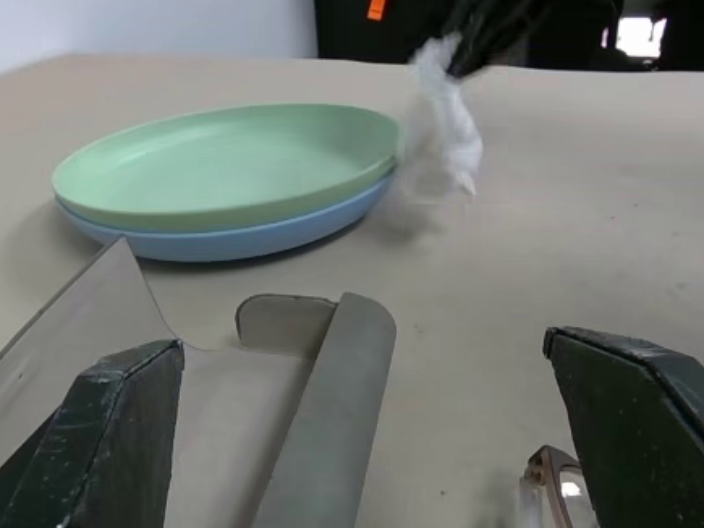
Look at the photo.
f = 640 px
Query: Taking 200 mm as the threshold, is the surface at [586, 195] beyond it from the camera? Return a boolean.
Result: True
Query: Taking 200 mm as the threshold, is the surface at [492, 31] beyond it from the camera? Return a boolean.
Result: True
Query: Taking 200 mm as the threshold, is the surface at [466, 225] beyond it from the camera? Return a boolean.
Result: True
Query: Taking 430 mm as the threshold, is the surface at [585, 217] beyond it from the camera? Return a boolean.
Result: False
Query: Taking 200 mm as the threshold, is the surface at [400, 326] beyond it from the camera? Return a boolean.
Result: True
